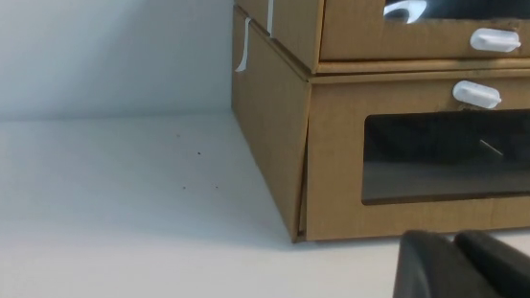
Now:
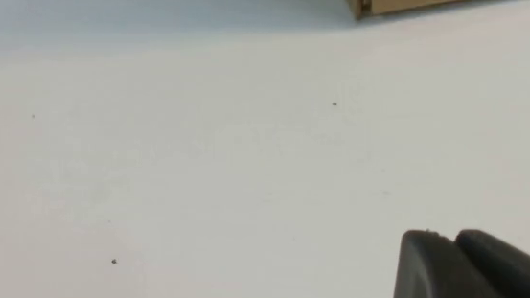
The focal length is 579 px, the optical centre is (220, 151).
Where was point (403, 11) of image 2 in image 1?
[334, 239]
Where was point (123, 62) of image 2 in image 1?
[69, 261]
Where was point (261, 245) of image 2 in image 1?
out of view
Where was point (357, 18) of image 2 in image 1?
[294, 241]
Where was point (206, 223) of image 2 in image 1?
out of view
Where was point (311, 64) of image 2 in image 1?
[249, 283]
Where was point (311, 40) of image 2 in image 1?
[251, 258]
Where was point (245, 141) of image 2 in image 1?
out of view
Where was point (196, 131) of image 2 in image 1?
out of view
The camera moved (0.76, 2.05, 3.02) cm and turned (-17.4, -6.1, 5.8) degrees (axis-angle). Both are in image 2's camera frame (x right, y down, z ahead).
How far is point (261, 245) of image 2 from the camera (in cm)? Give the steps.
Match in image 1: out of view, so can't triangulate
Depth by eye ~ 28.8 cm
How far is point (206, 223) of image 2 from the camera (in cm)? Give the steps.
Match in image 1: out of view, so can't triangulate
Depth by eye ~ 30.3 cm
